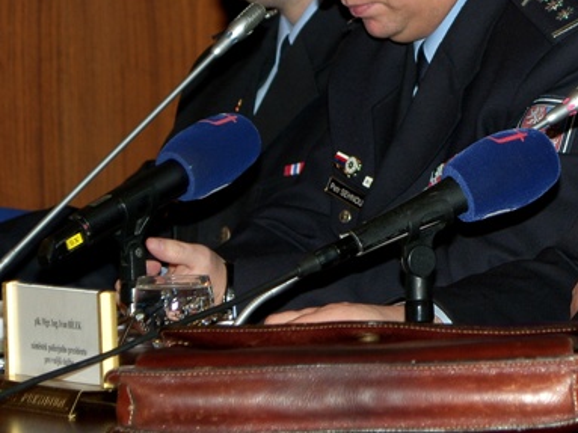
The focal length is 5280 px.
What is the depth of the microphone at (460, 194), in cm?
445.0
